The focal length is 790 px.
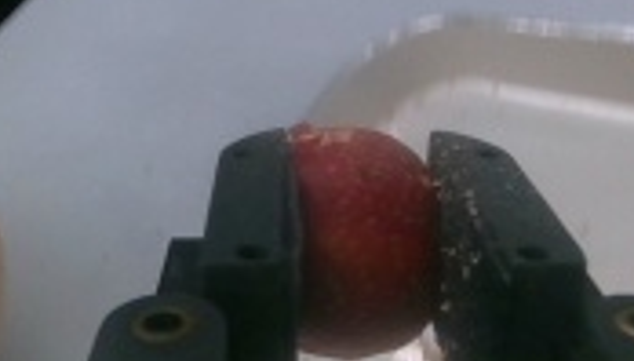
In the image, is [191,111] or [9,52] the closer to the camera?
[191,111]

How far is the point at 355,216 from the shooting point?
0.301 feet

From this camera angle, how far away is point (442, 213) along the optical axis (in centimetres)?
9.3

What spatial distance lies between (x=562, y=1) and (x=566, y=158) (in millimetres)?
60

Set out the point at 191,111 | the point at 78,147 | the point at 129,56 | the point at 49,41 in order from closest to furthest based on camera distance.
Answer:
the point at 191,111 → the point at 78,147 → the point at 129,56 → the point at 49,41

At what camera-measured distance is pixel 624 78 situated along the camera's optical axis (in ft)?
0.59

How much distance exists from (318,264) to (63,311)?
188 millimetres

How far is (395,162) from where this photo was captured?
97 millimetres

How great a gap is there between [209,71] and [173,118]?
2.4 centimetres

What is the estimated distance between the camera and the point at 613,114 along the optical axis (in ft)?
0.60

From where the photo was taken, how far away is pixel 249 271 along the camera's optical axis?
2.96 inches

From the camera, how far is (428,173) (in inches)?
4.00

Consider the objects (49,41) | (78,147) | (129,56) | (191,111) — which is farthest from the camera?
(49,41)

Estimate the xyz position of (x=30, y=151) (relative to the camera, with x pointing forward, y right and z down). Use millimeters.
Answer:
(344, -126, -13)

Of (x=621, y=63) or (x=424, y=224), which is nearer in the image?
(x=424, y=224)

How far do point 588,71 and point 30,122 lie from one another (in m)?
0.27

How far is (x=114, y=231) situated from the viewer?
26.9 cm

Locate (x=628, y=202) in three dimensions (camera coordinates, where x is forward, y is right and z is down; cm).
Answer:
(16.8, 6.5, 0.4)

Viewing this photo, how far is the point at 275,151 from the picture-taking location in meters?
0.10

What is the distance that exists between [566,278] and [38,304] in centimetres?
22.8

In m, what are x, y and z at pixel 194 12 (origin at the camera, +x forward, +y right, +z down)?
(0.342, -0.054, -0.073)

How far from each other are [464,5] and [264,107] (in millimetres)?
74

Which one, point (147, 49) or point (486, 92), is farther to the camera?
point (147, 49)
